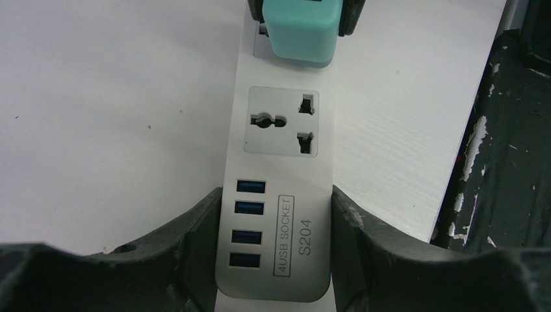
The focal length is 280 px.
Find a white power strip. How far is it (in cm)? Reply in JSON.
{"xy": [274, 232], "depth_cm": 11.9}
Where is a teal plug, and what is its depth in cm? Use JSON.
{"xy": [303, 21], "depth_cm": 9.0}
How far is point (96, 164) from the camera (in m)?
0.159
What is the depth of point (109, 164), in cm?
16.0
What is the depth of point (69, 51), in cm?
18.4
